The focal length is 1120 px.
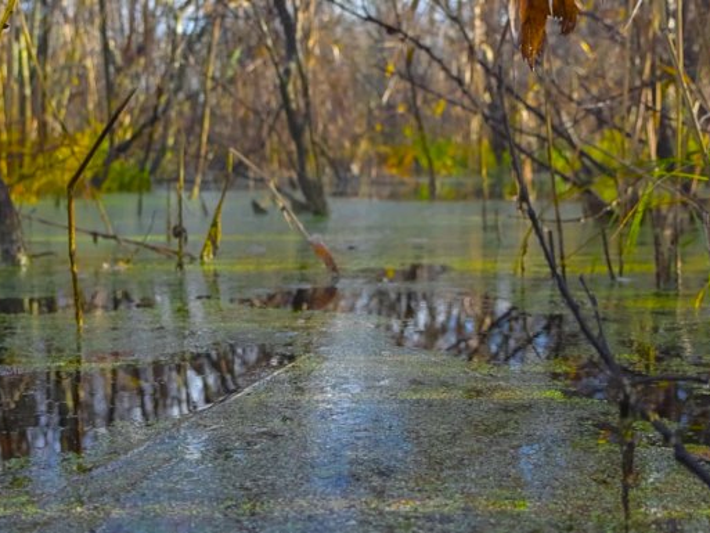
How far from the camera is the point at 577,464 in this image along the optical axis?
3.37 feet

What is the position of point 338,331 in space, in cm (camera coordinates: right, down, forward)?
(-3, 10, 173)

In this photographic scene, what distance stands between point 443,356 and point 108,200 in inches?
146

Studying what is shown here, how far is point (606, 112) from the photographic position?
3609 millimetres

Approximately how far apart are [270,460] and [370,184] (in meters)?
6.16

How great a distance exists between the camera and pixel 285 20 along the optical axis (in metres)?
3.92

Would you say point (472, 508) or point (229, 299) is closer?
point (472, 508)

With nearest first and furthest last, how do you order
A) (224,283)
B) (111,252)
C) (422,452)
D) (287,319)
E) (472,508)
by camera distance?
(472,508)
(422,452)
(287,319)
(224,283)
(111,252)

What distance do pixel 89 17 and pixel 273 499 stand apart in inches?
195

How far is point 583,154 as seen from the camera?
2251 millimetres

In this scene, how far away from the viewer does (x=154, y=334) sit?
1.72 metres

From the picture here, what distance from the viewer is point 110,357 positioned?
1530 millimetres

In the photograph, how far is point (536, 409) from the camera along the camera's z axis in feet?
4.04

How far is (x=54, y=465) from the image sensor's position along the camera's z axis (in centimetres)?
104

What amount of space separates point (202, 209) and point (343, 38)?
430cm

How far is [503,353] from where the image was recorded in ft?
5.13

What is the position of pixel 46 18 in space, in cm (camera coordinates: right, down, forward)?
(-115, -93, 414)

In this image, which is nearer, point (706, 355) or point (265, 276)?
point (706, 355)

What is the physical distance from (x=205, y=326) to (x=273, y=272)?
0.75 metres

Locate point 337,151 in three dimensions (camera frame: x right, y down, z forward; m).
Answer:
(-0.12, -0.74, 7.22)

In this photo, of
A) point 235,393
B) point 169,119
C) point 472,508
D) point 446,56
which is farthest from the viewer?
point 446,56

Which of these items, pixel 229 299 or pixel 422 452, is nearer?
pixel 422 452

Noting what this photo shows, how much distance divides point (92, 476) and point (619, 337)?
0.92 metres
